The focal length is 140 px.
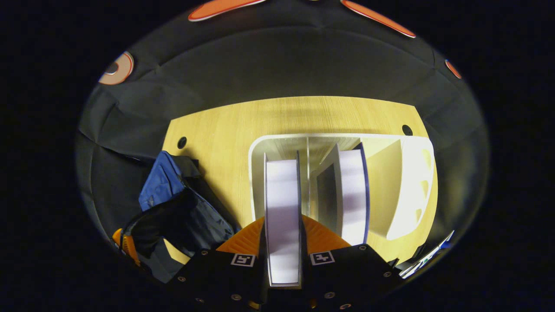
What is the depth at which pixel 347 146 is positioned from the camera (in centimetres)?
21.9

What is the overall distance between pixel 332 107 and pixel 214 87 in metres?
0.366

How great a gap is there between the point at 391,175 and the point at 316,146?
6.34 inches

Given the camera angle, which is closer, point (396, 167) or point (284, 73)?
point (396, 167)

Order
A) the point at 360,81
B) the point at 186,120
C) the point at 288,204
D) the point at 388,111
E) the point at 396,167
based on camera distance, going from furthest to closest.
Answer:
1. the point at 186,120
2. the point at 388,111
3. the point at 360,81
4. the point at 396,167
5. the point at 288,204

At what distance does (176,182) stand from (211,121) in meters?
0.283

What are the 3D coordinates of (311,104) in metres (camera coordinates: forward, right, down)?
(0.412, 0.107, -0.206)

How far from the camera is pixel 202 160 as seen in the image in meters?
0.431

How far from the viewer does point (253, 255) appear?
0.066 metres

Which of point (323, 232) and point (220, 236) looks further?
point (220, 236)

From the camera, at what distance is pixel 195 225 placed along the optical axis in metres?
0.326

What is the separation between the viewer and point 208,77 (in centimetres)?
25.8

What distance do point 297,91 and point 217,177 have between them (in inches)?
15.70

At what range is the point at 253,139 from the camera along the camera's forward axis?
1.360ft

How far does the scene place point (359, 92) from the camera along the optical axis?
0.354 meters

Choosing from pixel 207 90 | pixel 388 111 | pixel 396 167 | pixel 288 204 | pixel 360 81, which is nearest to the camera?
pixel 288 204

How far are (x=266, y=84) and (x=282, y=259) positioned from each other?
0.422 meters

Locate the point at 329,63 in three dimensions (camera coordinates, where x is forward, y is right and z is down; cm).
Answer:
(22.6, 11.4, -24.7)

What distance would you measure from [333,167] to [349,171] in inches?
1.13

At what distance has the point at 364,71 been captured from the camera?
22.6 cm

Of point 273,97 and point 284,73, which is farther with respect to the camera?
point 273,97

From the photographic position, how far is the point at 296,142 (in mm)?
210

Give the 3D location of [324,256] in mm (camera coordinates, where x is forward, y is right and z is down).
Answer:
(61, 27, 66)
